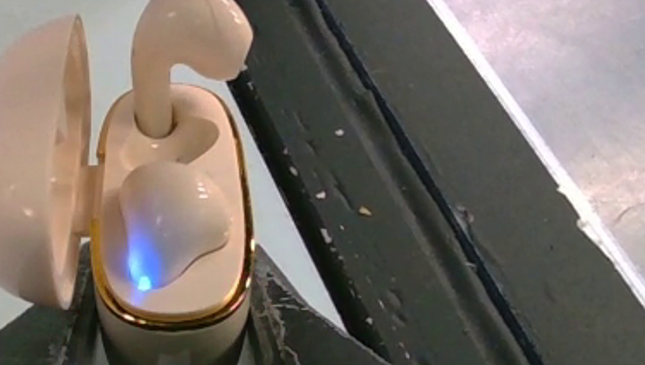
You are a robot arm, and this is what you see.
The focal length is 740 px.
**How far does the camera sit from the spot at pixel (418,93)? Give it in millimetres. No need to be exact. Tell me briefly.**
394 millimetres, roughly.

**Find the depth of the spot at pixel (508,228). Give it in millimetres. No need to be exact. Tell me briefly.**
About 360 millimetres from the camera.

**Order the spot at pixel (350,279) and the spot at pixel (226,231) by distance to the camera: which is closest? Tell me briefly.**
The nearer one is the spot at pixel (226,231).

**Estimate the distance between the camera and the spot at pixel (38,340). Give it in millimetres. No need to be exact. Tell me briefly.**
About 91 millimetres from the camera.

